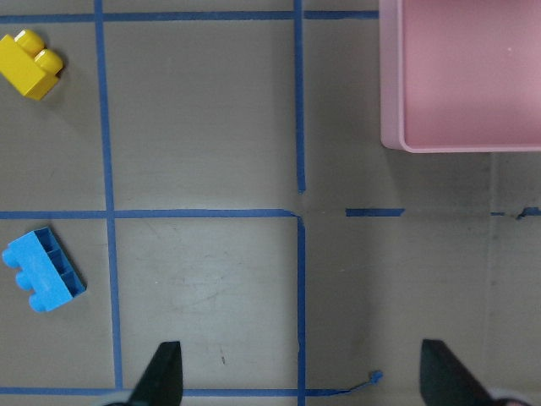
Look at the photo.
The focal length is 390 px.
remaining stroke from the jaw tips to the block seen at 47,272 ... 30.4 centimetres
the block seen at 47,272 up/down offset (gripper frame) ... 5.9 centimetres down
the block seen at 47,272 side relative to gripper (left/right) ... left
